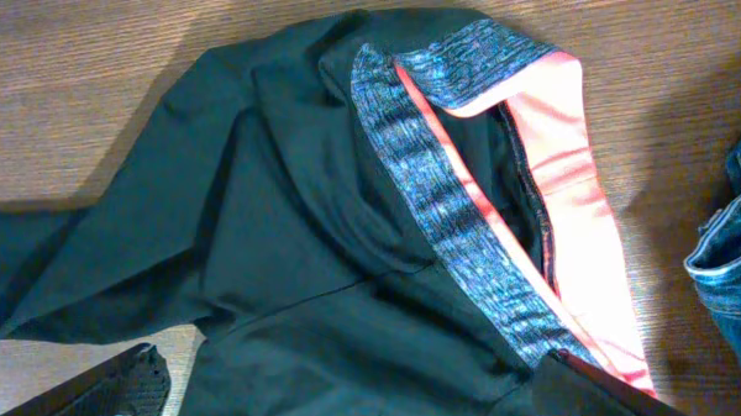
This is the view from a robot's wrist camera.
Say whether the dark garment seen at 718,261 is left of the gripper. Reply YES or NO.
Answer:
NO
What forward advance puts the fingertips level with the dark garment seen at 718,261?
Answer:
130mm
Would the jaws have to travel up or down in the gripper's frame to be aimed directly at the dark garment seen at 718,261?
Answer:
down
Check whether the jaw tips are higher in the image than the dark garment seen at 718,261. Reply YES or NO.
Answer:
NO
